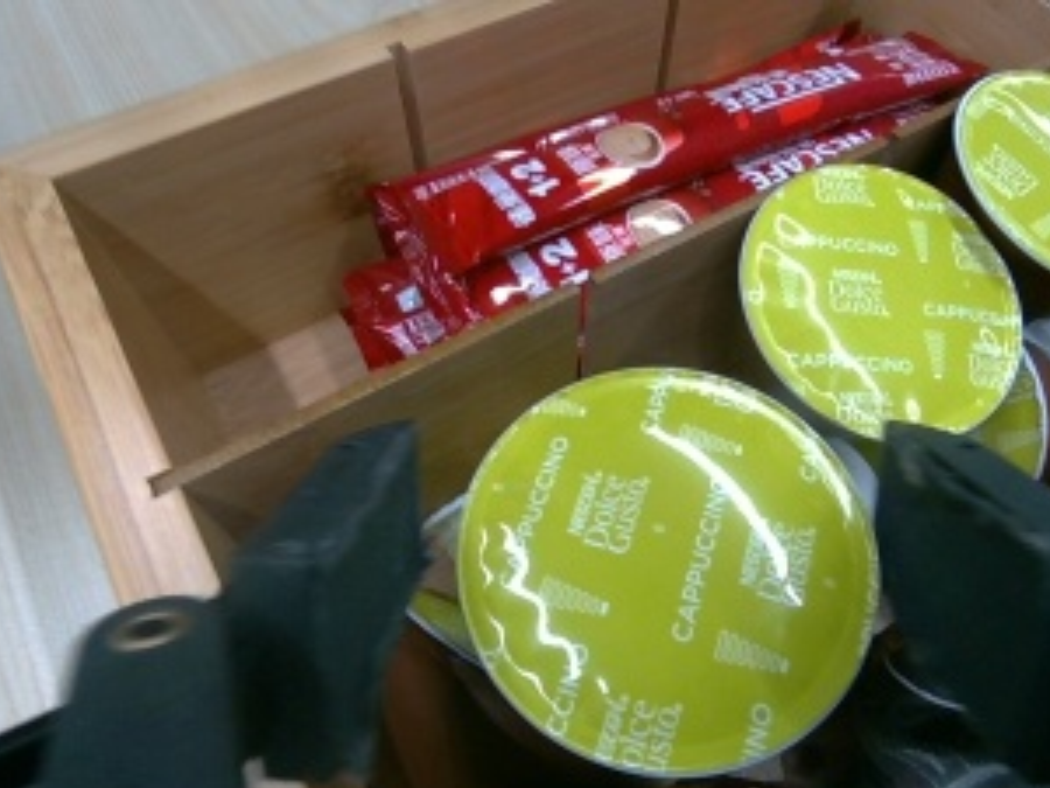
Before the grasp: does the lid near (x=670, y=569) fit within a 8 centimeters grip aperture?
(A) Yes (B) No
A

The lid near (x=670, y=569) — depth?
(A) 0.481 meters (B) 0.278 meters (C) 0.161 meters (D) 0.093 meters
D

